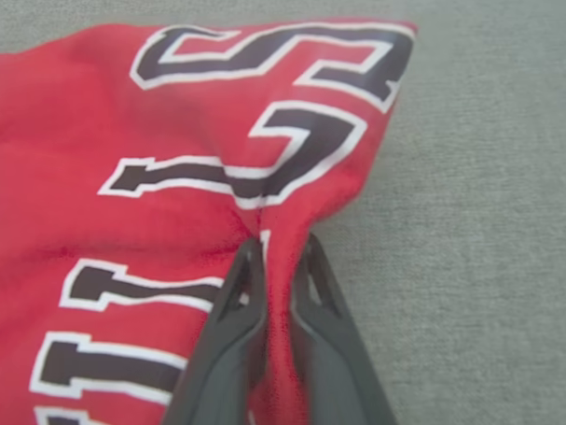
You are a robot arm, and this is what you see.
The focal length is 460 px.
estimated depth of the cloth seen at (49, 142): 5 inches
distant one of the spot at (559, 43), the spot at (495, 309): The spot at (559, 43)
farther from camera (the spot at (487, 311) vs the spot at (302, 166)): The spot at (487, 311)
